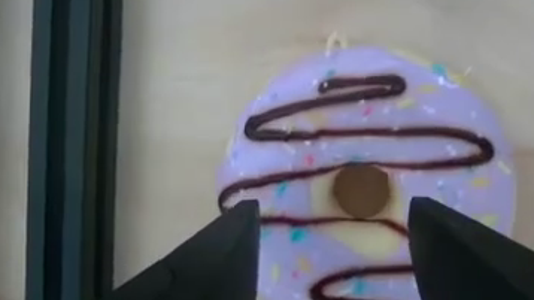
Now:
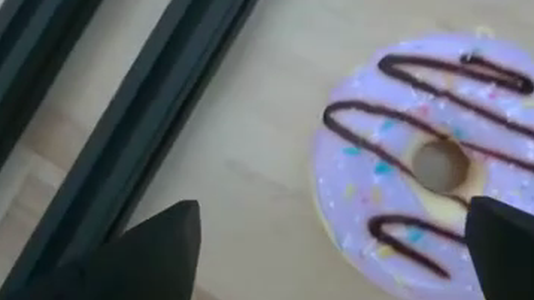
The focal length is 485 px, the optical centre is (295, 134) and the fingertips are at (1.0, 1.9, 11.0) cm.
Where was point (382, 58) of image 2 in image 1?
[246, 124]
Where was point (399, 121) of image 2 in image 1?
[290, 181]
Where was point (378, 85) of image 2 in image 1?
[253, 156]
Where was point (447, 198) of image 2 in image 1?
[377, 227]
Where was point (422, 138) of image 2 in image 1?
[324, 180]
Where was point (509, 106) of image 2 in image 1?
[388, 115]
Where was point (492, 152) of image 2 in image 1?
[396, 165]
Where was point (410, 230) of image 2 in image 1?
[353, 282]
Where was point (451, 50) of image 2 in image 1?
[305, 85]
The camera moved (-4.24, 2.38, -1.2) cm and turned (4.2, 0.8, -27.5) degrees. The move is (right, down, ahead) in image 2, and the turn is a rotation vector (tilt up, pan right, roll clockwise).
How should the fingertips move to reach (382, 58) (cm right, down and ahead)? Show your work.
In image 1: (246, 124)
Lens distortion: small
Corrected for the turn = (246, 124) rotated by (-4.2, -0.8, 27.5) degrees = (241, 135)
Shift in x = 241 - 382 = -141 px
Pixels from centre = 241 - 295 = -54 px
Depth = (focal length * move right - pixels from centre * move ahead) / shift = (485 * (-4.24) - (-54) * (-1.2)) / (-141) = (-2056.4 - 64.8) / (-141) = -2121.2 / (-141) = 15.0 cm
Right of the camera = (x - centre x) * depth / focal length = (382 - 295) * 15.0 / 485 = 2.7 cm
Down from the camera = (y - centre y) * depth / focal length = (58 - 134) * 15.0 / 485 = -2.4 cm
From the fingertips = (right, down, depth) - fingertips = (2.7, -2.4, 15.0) - (1.0, 1.9, 11.0) = (1.7, -4.3, 4.0) cm
Would the fingertips close on that exact spot? no
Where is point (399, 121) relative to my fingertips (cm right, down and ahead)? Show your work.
In image 1: (290, 181)
Lens distortion: small
Corrected for the turn = (290, 181) rotated by (-4.2, -0.8, 27.5) degrees = (254, 207)
Shift in x = 254 - 399 = -145 px
Pixels from centre = 254 - 295 = -41 px
Depth = (focal length * move right - pixels from centre * move ahead) / shift = (485 * (-4.24) - (-41) * (-1.2)) / (-145) = (-2056.4 - 49.2) / (-145) = -2105.6 / (-145) = 14.5 cm
Right of the camera = (x - centre x) * depth / focal length = (399 - 295) * 14.5 / 485 = 3.1 cm
Down from the camera = (y - centre y) * depth / focal length = (121 - 134) * 14.5 / 485 = -0.4 cm
From the fingertips = (right, down, depth) - fingertips = (3.1, -0.4, 14.5) - (1.0, 1.9, 11.0) = (2.1, -2.3, 3.5) cm
Would the fingertips close on that exact spot? no
